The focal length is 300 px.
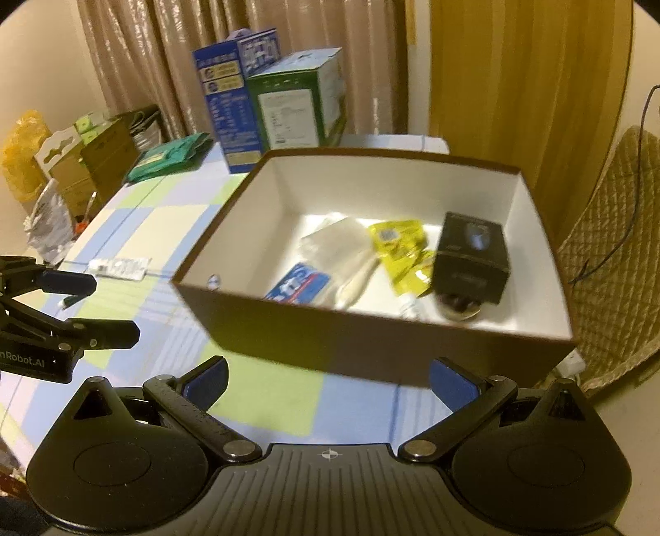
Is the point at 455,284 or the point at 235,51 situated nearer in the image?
the point at 455,284

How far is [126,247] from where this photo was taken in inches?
19.64

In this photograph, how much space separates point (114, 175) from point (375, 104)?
126.0 cm

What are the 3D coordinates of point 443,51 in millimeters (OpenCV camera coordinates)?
(235, -468, 451)

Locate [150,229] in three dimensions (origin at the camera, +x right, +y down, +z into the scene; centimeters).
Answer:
(-33.9, -10.7, 52.1)

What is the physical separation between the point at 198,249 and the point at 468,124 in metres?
0.59

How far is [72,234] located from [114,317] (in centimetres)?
99.4

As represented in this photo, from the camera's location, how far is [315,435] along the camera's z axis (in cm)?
27.6

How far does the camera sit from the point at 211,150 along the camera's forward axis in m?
0.70

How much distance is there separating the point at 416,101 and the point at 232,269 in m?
1.29

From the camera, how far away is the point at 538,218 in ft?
0.88

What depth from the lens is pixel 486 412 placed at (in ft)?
0.22

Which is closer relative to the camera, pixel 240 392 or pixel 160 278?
pixel 240 392

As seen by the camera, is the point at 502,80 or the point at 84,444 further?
the point at 502,80

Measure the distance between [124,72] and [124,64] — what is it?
0.06 m

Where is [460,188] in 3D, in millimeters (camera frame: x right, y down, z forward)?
(176, -128, 364)

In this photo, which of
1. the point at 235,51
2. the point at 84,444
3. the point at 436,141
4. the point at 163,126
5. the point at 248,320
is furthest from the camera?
the point at 163,126

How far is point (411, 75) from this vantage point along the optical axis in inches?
43.37

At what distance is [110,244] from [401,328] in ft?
1.94

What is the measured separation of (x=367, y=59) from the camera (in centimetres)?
109.5

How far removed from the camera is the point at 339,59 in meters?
0.55

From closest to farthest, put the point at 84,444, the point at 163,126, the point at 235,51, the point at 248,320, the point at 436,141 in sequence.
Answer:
the point at 84,444 < the point at 248,320 < the point at 235,51 < the point at 436,141 < the point at 163,126

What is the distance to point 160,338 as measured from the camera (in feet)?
1.19
